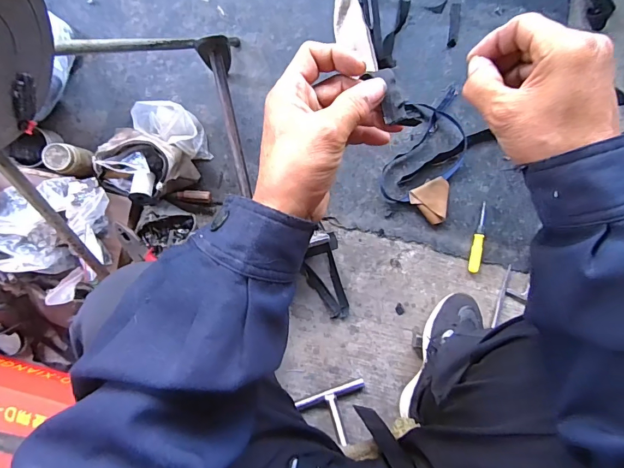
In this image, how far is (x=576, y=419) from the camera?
28.1cm

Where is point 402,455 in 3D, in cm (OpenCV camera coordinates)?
(10.0, 24.7, 45.0)

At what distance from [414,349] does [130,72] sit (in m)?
0.73

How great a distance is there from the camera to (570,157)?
258 millimetres

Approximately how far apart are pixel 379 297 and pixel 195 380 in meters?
0.54

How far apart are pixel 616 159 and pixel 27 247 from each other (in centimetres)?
70.4

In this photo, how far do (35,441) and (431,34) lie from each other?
819mm

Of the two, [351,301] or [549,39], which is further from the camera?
[351,301]

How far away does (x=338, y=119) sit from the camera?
270mm

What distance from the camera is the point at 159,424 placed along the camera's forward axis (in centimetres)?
26.1

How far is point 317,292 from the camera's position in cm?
75.1

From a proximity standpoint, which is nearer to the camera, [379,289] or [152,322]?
[152,322]

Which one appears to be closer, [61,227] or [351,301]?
[61,227]

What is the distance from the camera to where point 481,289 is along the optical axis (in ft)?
2.46

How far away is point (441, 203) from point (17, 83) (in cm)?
64.1

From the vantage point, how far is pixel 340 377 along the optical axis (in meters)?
0.74

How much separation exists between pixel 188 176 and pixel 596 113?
600 mm

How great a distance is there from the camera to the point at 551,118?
0.26 meters

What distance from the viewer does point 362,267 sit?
0.76m

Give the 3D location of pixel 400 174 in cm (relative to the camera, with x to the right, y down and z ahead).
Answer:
(16.6, -11.2, 75.3)

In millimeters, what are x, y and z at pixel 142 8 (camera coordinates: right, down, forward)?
(-311, -413, 730)

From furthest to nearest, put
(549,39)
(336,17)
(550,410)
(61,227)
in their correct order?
(336,17)
(61,227)
(550,410)
(549,39)

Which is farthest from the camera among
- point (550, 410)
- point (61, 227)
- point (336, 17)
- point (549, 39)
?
point (336, 17)
